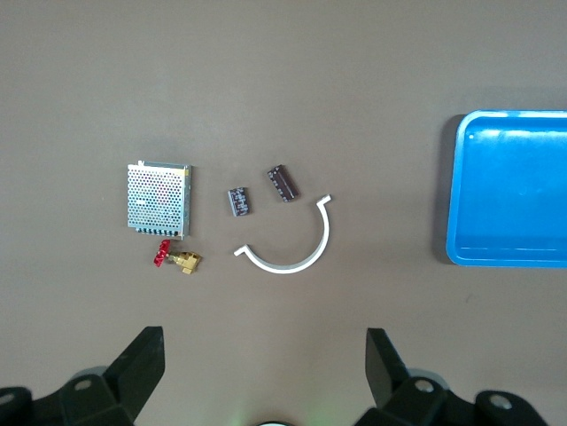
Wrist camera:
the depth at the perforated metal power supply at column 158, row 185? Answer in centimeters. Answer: 59 cm
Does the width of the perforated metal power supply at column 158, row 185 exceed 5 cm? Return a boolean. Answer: true
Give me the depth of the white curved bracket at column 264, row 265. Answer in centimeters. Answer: 62 cm
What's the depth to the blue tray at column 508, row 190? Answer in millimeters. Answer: 603 mm
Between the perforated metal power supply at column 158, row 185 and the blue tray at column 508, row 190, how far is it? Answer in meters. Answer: 0.61 m
